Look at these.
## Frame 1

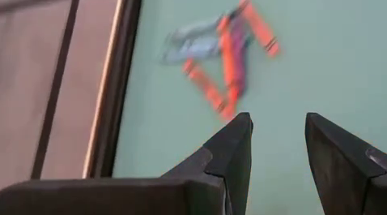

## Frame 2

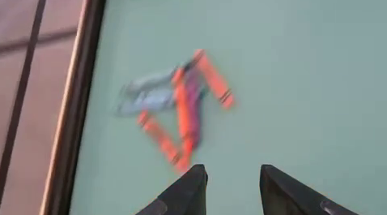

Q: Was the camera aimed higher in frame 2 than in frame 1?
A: yes
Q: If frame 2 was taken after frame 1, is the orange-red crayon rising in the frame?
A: no
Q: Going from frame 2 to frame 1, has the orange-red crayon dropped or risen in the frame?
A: risen
